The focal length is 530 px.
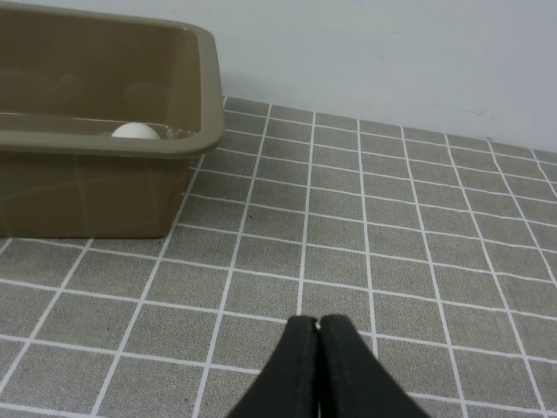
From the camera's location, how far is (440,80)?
1.820ft

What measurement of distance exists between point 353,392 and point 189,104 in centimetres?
38.6

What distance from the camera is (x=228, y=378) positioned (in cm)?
29.3

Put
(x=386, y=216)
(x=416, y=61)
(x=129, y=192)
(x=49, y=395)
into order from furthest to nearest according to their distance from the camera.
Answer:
(x=416, y=61), (x=386, y=216), (x=129, y=192), (x=49, y=395)

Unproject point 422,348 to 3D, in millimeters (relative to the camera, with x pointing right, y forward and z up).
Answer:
(92, 331, -89)

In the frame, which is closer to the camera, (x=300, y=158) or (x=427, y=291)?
(x=427, y=291)

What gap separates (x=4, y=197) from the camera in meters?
0.319

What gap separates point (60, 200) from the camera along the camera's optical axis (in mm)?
327

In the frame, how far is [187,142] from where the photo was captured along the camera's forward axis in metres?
0.310

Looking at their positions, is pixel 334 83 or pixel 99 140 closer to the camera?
pixel 99 140

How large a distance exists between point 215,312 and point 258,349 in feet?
0.124

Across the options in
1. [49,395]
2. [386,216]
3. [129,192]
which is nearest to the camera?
[49,395]

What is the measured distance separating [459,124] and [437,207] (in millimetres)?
157

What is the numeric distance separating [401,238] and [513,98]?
0.813 ft

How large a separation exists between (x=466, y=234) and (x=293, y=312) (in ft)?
0.614

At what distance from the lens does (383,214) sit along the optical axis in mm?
449

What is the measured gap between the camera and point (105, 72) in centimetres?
46.3

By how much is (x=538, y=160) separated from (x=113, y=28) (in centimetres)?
45.5

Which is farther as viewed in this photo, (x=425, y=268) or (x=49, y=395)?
(x=425, y=268)

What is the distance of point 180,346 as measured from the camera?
0.307 m

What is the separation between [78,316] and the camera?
1.034 feet

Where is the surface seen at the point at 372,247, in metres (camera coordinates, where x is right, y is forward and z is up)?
(0.074, 0.408, -0.030)

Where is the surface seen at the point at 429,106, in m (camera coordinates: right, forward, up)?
(0.165, 0.572, 0.112)
